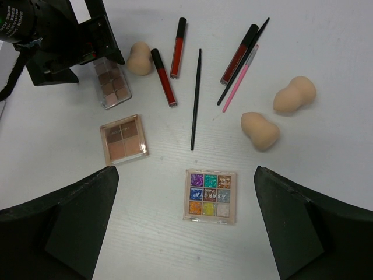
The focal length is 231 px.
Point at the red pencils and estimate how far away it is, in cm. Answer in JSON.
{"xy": [163, 77], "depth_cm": 36.0}
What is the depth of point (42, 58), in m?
0.305
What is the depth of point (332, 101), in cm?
31.2
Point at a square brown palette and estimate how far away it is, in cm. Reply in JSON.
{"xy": [124, 138], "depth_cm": 35.9}
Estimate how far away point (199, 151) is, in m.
0.336
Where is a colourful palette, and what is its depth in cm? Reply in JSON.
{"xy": [211, 196], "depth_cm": 31.6}
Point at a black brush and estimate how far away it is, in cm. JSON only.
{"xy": [196, 99], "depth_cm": 35.0}
